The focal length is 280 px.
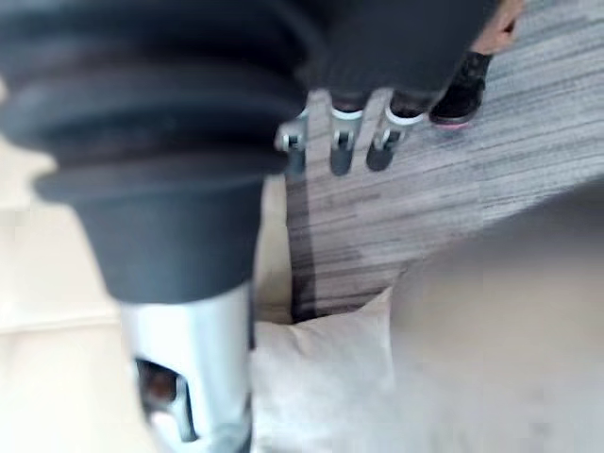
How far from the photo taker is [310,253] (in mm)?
672

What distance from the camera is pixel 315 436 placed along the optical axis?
31.3 cm

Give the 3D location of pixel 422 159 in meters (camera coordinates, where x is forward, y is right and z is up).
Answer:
(0.614, 0.276, 0.170)

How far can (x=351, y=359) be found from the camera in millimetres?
366

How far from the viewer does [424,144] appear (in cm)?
61.8

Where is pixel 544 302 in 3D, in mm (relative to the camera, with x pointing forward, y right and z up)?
(122, 108, -28)

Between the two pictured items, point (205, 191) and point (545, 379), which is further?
point (545, 379)

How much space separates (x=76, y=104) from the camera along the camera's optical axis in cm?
3.5

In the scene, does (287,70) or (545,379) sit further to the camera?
(545,379)

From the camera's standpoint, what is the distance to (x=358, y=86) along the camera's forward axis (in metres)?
0.065

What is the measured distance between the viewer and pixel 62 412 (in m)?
0.336

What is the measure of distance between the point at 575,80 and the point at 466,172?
10.14 inches

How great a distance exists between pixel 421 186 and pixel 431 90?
588 millimetres

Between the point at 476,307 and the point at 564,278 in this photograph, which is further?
the point at 476,307

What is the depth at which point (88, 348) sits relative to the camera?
0.342 metres

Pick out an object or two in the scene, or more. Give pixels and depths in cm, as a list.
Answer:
- dark shoe [460,91]: 57.0 cm

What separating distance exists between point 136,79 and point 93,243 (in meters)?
0.025

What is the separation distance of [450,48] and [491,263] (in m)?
0.123
